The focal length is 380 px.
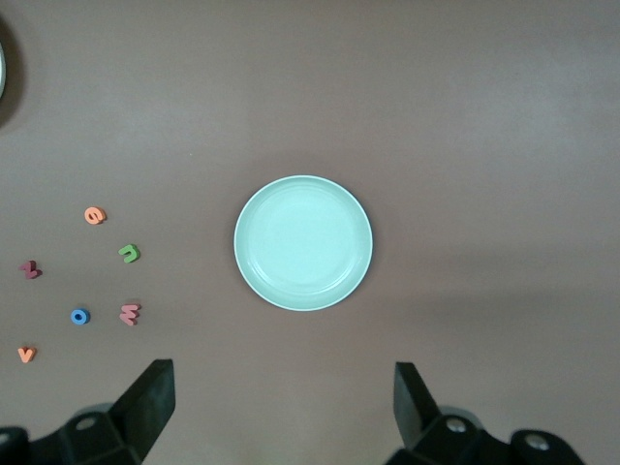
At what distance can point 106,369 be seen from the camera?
23.85 inches

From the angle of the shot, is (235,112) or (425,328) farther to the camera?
(425,328)

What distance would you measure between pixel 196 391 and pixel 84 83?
1.635 feet

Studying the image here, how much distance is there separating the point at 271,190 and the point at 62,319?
0.399 meters

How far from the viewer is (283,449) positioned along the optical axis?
2.034ft

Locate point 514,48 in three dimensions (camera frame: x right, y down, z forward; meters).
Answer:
(0.278, -0.254, 0.509)

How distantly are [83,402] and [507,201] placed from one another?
2.441ft

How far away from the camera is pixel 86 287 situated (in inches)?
22.97

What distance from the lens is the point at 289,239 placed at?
0.558 metres

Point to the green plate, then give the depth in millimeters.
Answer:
[303,242], 558 millimeters

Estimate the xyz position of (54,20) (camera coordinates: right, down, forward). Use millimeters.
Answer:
(-361, -298, 520)

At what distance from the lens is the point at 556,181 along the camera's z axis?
1.759 ft

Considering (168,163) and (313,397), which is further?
(313,397)

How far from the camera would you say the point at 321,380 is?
59.7cm

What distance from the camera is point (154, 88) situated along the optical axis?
53.1 cm

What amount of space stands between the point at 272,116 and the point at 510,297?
445 millimetres

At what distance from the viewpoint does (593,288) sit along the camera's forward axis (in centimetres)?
55.9

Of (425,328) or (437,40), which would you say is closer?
(437,40)
